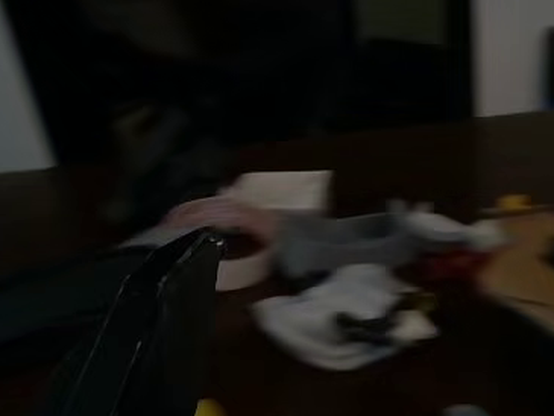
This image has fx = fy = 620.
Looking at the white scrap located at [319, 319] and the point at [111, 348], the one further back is the white scrap located at [319, 319].
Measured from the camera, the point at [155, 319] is 80 millimeters away.
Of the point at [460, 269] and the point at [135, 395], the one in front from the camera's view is the point at [135, 395].
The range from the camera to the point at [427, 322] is 362 millimeters.
